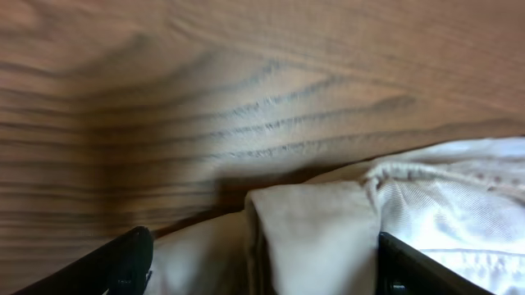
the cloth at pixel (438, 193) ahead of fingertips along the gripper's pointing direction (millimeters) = 46
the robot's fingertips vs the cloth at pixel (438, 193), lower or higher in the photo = lower
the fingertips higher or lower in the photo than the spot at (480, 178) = lower
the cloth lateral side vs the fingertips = right
